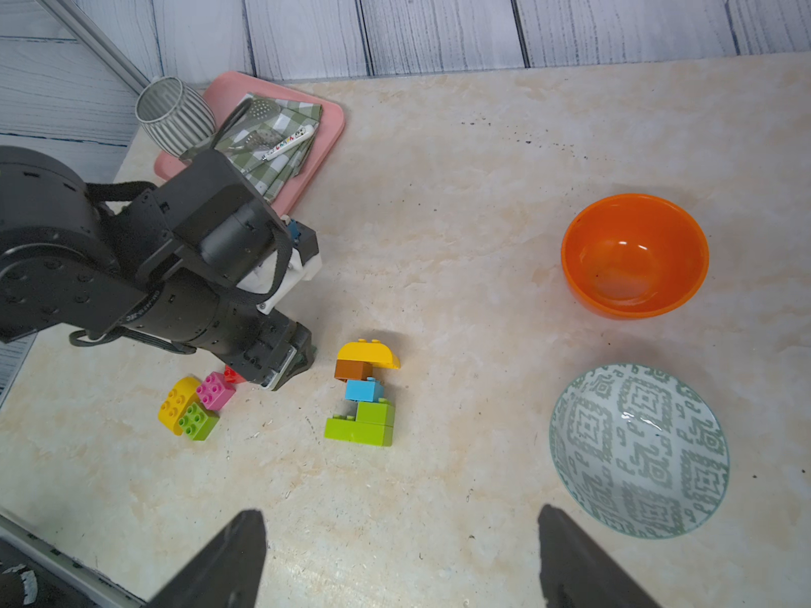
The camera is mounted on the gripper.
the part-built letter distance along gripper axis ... 218 mm
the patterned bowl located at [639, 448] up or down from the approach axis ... Down
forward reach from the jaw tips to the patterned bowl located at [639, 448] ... 150 mm
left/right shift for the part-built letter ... Left by 41 mm
